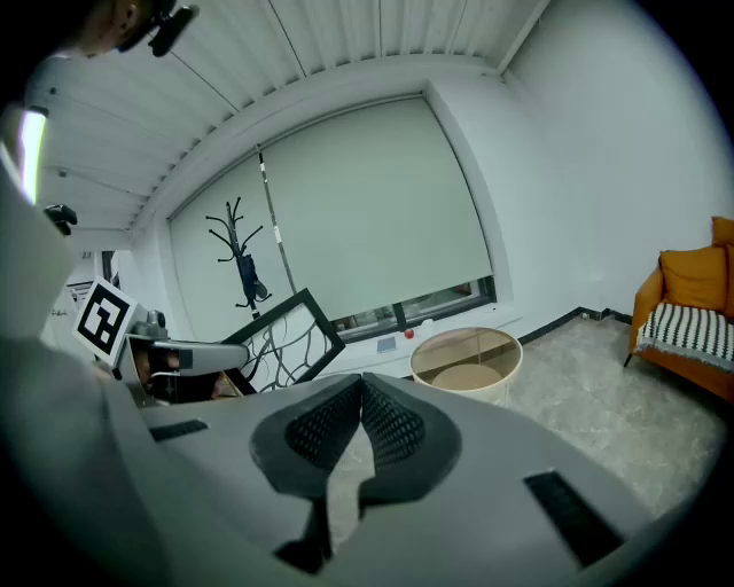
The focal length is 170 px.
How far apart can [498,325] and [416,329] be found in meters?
0.680

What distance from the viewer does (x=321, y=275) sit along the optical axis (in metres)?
1.431

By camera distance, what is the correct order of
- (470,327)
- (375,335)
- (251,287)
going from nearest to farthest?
1. (251,287)
2. (470,327)
3. (375,335)

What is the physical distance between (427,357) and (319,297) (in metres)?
0.973

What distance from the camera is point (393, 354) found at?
126.9 centimetres

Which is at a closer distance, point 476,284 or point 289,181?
point 289,181

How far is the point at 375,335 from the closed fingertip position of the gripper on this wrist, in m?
1.511

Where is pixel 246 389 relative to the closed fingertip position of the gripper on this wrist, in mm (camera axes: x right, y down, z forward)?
(-137, 64, 60)

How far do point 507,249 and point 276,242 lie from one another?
1.907 m

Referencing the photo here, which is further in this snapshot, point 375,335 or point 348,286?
point 375,335

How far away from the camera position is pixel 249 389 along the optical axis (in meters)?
0.169

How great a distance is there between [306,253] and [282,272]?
0.283m

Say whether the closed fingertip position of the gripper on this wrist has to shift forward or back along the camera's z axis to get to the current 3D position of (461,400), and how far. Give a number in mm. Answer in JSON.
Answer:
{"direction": "back", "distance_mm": 43}

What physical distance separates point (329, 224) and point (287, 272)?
56.1 centimetres

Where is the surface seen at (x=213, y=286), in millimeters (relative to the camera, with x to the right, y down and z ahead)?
(-1639, -57, 1510)

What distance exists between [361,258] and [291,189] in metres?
0.894

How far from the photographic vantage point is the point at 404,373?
4.280 feet

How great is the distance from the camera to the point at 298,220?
138.0 centimetres

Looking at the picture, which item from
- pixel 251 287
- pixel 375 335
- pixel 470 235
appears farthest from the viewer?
pixel 375 335

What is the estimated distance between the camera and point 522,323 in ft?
3.858

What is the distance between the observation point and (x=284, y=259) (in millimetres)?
1438

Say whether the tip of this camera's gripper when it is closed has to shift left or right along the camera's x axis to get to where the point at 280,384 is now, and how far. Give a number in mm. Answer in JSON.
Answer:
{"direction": "left", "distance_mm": 102}

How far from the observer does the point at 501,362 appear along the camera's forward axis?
84.8 cm

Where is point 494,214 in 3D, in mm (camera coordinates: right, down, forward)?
(977, -583, 1083)

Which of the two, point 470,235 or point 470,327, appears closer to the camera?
point 470,327

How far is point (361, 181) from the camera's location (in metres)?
1.296

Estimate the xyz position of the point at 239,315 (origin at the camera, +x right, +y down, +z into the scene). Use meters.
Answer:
(-1.301, 0.251, 1.533)
